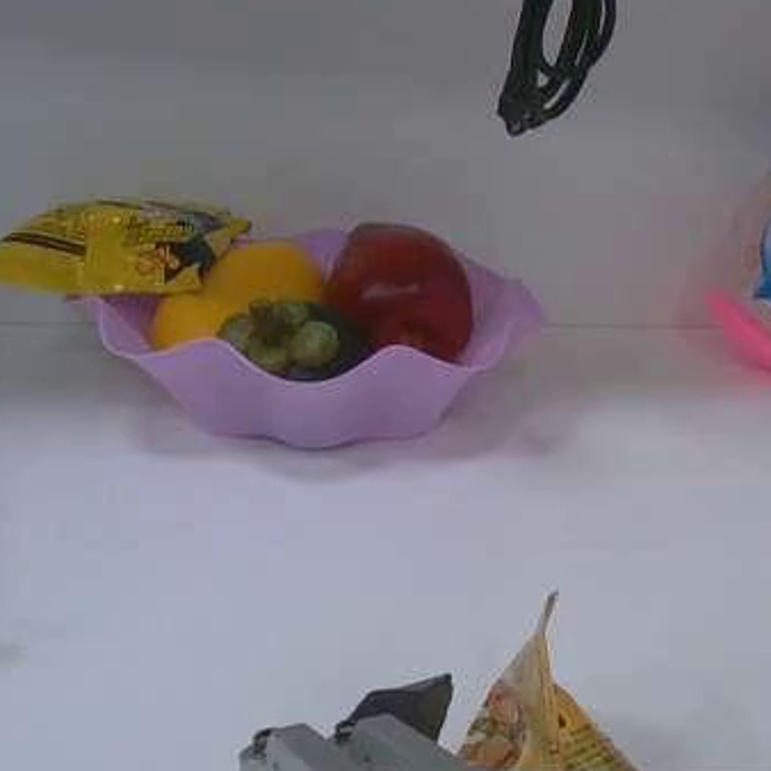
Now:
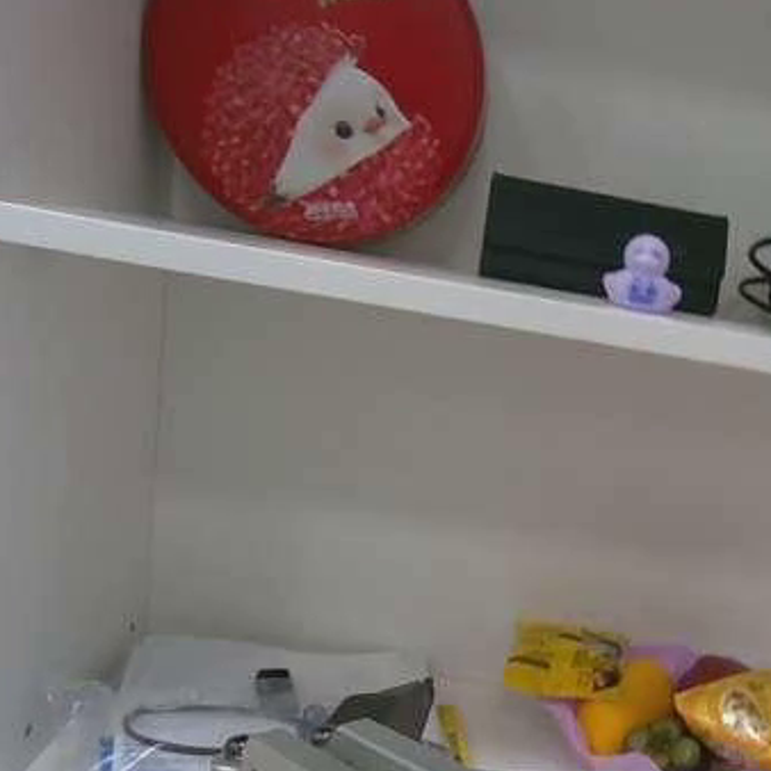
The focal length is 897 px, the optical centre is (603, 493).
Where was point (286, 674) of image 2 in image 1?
out of view
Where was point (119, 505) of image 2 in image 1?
out of view
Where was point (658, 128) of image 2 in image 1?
out of view
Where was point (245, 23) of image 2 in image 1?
out of view
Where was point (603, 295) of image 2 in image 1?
out of view
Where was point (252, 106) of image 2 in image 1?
out of view
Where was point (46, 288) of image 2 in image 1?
out of view
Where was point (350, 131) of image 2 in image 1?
out of view
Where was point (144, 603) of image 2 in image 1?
out of view
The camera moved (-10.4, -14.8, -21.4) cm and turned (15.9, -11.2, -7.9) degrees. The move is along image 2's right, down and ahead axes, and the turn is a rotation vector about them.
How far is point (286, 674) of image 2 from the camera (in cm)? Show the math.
Match in image 1: out of view, so can't triangulate
Depth by eye ~ 66.4 cm
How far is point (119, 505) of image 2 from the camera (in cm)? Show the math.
Match in image 1: out of view, so can't triangulate
Depth by eye ~ 64.7 cm
